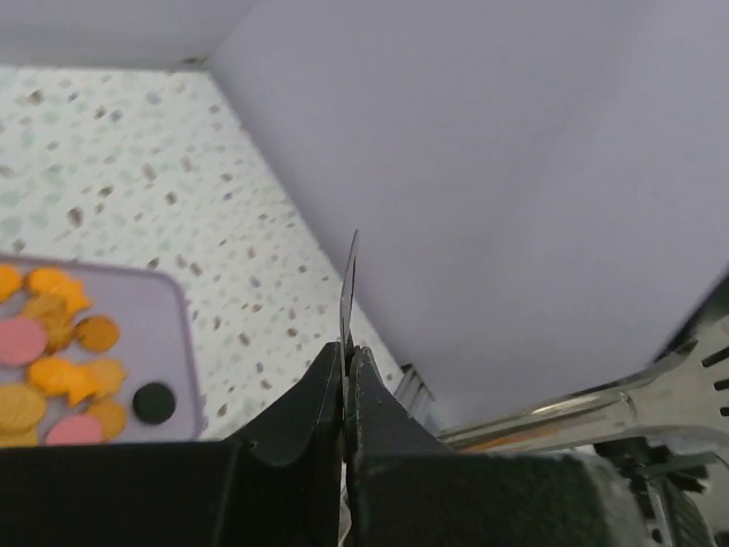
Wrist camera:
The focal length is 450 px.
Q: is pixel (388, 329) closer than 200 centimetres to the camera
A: Yes
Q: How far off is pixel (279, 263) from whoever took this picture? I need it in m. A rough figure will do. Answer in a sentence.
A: Seen from the camera, pixel (279, 263) lies at a depth of 0.76 metres.
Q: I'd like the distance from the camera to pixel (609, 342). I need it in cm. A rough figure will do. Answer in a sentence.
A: The camera is separated from pixel (609, 342) by 77 centimetres.
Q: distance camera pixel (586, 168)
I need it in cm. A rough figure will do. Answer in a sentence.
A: Measured from the camera, pixel (586, 168) is 68 centimetres away.
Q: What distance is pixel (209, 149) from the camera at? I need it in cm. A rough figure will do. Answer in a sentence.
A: From the lens, pixel (209, 149) is about 74 centimetres away.
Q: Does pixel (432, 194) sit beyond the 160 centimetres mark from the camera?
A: No
